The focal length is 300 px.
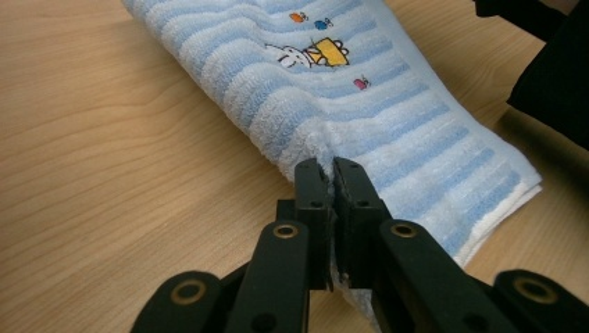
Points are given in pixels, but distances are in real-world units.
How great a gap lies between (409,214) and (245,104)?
0.298ft

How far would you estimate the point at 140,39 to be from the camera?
205 millimetres

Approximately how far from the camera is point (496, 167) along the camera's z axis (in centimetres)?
17.5

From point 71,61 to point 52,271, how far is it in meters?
0.13

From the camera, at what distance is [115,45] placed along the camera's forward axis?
19.9cm

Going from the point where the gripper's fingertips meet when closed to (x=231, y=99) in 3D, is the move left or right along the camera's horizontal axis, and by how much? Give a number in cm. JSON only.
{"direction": "left", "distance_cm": 3.8}

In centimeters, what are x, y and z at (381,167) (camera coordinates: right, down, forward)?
(4.5, 0.0, 15.8)

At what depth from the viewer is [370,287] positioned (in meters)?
0.08

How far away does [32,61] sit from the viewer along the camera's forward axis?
18.0 centimetres

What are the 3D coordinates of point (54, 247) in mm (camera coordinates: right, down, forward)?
(-100, 34, 125)

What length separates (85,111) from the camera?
6.50 inches

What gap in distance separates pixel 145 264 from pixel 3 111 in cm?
11.8

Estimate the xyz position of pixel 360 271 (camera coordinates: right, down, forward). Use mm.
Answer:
(18, 28, 82)

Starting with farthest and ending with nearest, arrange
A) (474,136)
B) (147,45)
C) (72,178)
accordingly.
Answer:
(147,45)
(474,136)
(72,178)

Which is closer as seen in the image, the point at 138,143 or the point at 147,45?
the point at 138,143

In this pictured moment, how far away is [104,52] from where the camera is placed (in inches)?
7.61

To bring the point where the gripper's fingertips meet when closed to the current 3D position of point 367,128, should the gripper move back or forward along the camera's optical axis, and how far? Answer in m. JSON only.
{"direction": "forward", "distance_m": 0.058}

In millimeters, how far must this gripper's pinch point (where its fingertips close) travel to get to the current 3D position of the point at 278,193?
45

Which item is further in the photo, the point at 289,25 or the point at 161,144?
the point at 289,25

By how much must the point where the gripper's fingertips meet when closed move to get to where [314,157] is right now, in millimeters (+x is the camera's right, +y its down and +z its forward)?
(-2, -11, 5)

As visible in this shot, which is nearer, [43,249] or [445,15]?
[43,249]

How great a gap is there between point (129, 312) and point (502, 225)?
0.19 meters

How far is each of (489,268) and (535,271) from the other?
0.100 feet

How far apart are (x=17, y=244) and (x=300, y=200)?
0.409ft

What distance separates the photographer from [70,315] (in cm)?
11.3

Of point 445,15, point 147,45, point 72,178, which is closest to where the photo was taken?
point 72,178

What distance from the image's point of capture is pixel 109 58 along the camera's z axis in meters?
0.19
